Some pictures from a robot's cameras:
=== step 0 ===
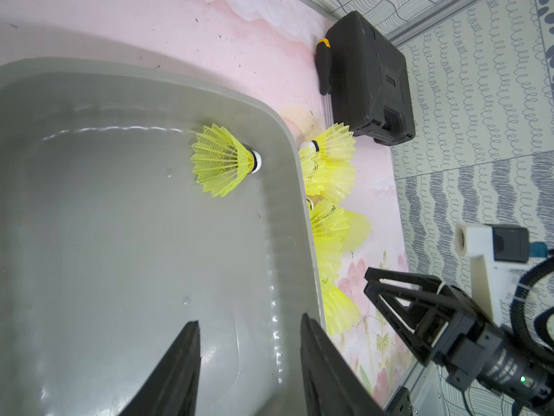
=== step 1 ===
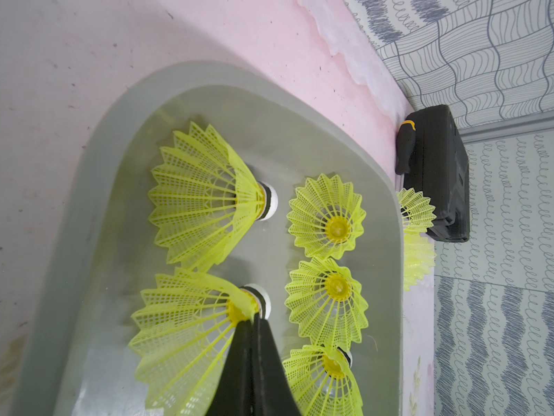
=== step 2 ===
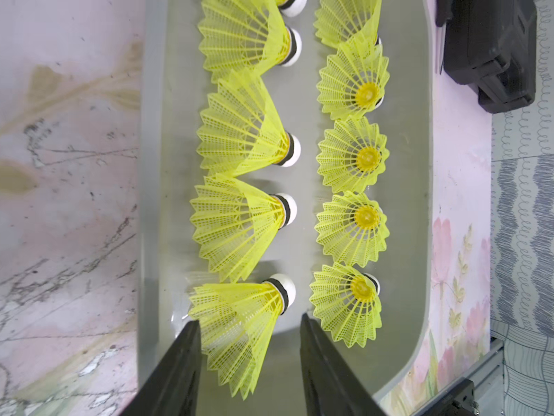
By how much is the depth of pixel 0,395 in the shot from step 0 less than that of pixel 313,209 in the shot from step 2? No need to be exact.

12 cm

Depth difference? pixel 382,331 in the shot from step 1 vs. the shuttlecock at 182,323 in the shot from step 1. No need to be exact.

12 cm

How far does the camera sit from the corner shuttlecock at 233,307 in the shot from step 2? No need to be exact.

14 cm

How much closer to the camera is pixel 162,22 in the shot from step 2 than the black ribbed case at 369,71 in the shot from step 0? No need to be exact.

32 cm

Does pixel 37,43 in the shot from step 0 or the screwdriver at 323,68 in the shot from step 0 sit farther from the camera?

the screwdriver at 323,68 in the shot from step 0

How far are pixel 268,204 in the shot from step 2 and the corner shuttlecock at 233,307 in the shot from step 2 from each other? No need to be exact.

6 cm

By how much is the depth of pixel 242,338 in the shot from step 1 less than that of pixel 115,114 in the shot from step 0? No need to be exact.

9 cm

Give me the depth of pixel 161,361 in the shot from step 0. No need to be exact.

7 cm

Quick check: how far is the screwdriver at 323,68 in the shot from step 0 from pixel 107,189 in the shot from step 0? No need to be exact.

38 cm

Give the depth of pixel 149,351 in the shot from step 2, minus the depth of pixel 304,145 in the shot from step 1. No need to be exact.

-6 cm

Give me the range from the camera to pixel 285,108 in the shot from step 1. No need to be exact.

12 cm

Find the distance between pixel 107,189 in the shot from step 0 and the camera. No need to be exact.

18 cm

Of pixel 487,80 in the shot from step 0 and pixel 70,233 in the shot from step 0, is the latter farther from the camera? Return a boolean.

false

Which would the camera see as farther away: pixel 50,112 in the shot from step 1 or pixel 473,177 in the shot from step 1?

pixel 473,177 in the shot from step 1

